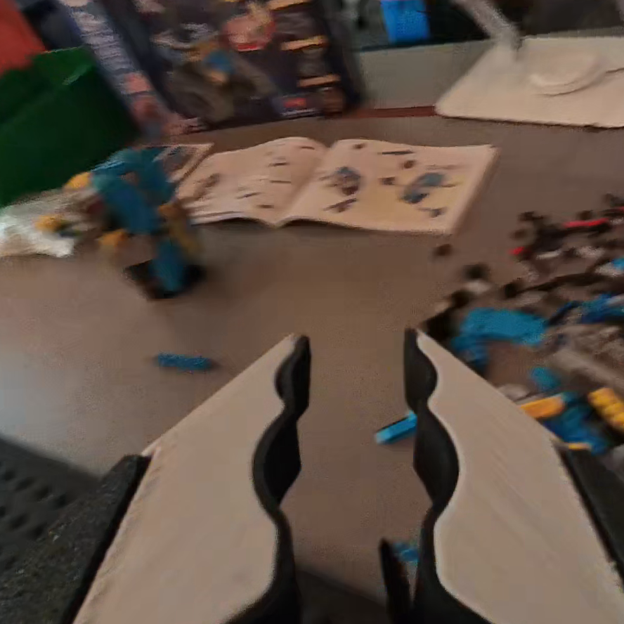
**Question:** what depth is the spot at pixel <452, 569> at
Give it in cm.
**Answer:** 6.8 cm

**Question:** Give me the range from the camera to the spot at pixel <431, 230>. Give it in cm.
**Answer:** 49.2 cm

**Question:** Checking: how far is the spot at pixel <131, 346> from my camera right now, in cm?
**Answer:** 52.1 cm

**Question:** What distance is the spot at pixel <608, 596> from the camera at, in cm?
**Answer:** 6.2 cm

**Question:** How far back from the lens is the spot at pixel <568, 322>, in cm?
**Answer:** 36.2 cm

**Question:** Which is more close to camera, the spot at pixel <68, 563> or the spot at pixel <363, 213>?
**Answer:** the spot at pixel <68, 563>

